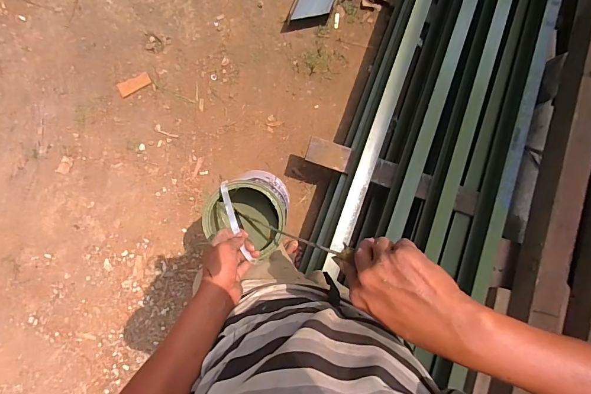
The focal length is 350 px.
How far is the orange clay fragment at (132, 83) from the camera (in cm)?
133.4
